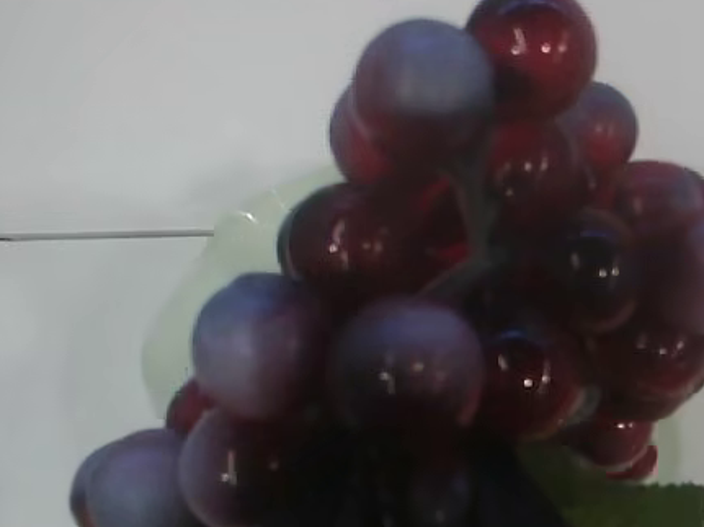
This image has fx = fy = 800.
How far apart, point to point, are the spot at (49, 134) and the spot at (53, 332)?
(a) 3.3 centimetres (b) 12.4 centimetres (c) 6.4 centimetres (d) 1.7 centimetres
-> (b)
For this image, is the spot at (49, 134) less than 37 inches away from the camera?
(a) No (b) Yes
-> (b)
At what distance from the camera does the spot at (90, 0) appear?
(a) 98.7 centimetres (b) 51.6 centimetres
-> (b)
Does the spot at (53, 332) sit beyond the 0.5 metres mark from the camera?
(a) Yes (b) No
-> (b)
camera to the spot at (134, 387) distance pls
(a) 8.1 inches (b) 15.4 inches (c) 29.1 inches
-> (b)
